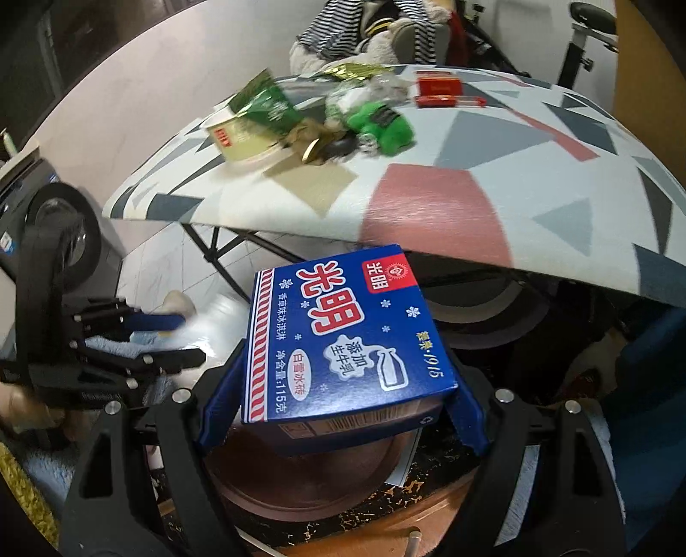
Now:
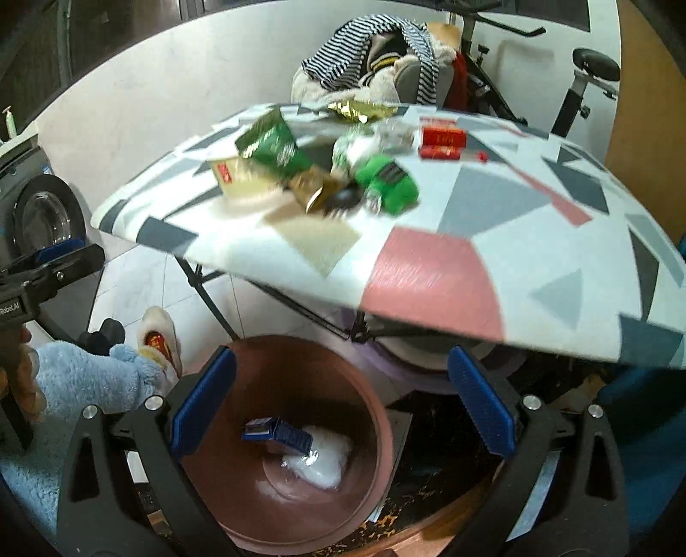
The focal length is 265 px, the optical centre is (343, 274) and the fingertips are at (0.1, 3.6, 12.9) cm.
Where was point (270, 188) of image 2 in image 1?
[269, 146]
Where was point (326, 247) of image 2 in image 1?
[323, 188]
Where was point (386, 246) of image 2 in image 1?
[382, 182]
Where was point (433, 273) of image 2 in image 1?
[431, 202]
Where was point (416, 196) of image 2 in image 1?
[411, 136]
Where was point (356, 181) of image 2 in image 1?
[351, 129]
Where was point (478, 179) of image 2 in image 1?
[476, 121]
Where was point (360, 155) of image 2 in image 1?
[352, 104]
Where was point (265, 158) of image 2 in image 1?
[259, 116]
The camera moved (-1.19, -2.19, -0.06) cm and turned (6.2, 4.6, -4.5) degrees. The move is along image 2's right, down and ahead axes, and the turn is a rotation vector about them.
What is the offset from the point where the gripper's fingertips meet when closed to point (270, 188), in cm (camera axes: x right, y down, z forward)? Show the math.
In image 1: (269, 146)
Lens distortion: too large to triangulate
Depth by eye ≈ 22.6 cm
Right of the camera ≈ -6.6 cm
Down from the camera ≈ -7.9 cm
From the fingertips = (right, down, depth) - fingertips = (-6.6, -7.9, 22.6) - (0.1, 3.6, 12.9) = (-6.7, -11.5, 9.7) cm
Would the fingertips close on that exact spot? no
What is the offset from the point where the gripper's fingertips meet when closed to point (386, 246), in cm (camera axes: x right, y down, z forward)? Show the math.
In image 1: (382, 182)
Lens distortion: too large to triangulate
Depth by eye ≈ 17.1 cm
Right of the camera = (x - centre x) * depth / focal length = (386 - 343) * 17.1 / 265 = 2.8 cm
Down from the camera = (y - centre y) * depth / focal length = (246 - 274) * 17.1 / 265 = -1.8 cm
From the fingertips = (right, down, depth) - fingertips = (2.8, -1.8, 17.1) - (0.1, 3.6, 12.9) = (2.7, -5.4, 4.2) cm
Would the fingertips close on that exact spot? no
